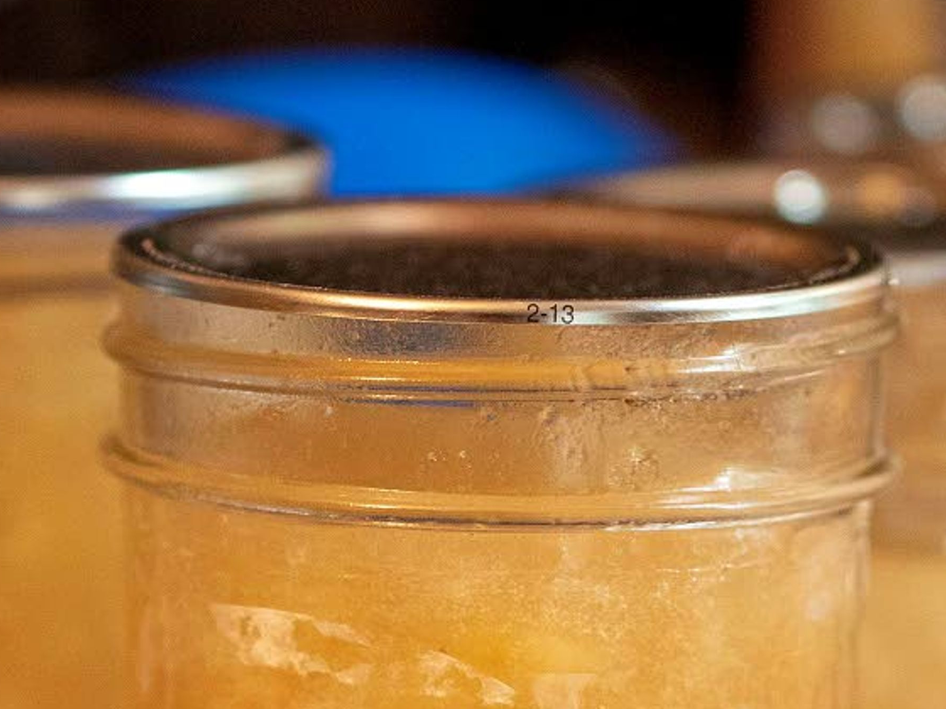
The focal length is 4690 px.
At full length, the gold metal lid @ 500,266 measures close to 0.068 m.
